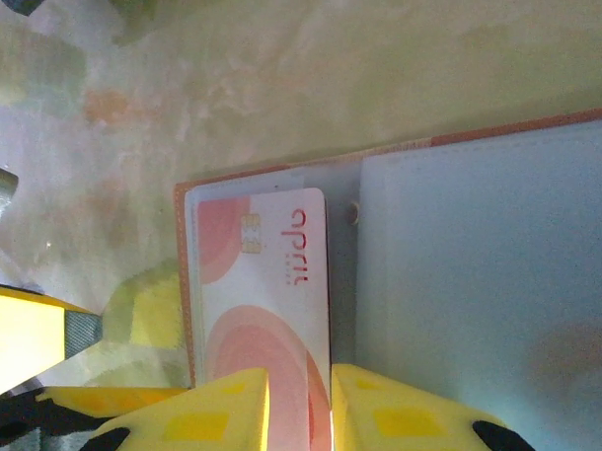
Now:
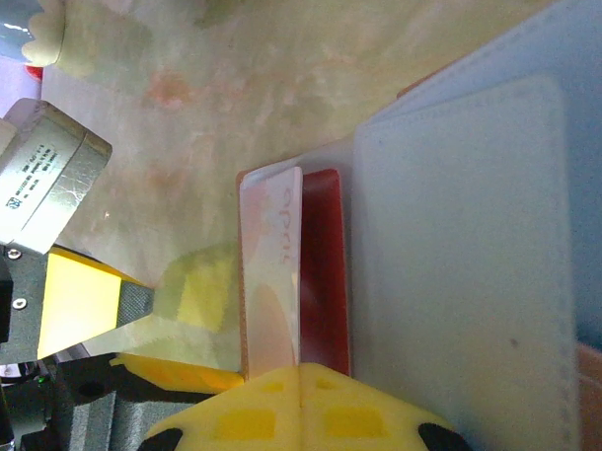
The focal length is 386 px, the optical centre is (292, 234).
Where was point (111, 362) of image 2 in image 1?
[37, 398]
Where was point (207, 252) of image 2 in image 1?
[147, 271]
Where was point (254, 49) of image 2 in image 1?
[166, 65]
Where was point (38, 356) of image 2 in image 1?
out of view
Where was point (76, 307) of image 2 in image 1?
[17, 345]
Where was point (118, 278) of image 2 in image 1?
[61, 309]
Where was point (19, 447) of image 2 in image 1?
out of view
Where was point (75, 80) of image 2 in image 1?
[2, 108]
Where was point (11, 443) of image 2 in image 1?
out of view
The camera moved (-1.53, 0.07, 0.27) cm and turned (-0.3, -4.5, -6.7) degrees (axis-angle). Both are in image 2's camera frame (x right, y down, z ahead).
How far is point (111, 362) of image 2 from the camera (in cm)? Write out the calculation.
Same point in image 1: (37, 398)
Lens distortion: small
Without the rotation = (37, 398) rotated by (0.3, 4.5, 6.7) degrees = (63, 360)
Disparity in x = 63 - 111 = -48 px
Pixels from centre = 63 - 292 = -229 px
Depth = (focal length × move right - pixels from centre × move ahead) / disparity = (386 × (-1.53) - (-229) × 0.27) / (-48) = (-590.58 - (-61.83)) / (-48) = -528.75 / (-48) = 11.0 cm
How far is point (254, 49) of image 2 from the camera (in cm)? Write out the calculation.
Same point in image 1: (166, 65)
Lens distortion: small
Without the rotation = (166, 65) rotated by (0.3, 4.5, 6.7) degrees = (219, 54)
Disparity in x = 219 - 254 = -35 px
Pixels from centre = 219 - 292 = -73 px
Depth = (focal length × move right - pixels from centre × move ahead) / disparity = (386 × (-1.53) - (-73) × 0.27) / (-35) = (-590.58 - (-19.71)) / (-35) = -570.87 / (-35) = 16.3 cm
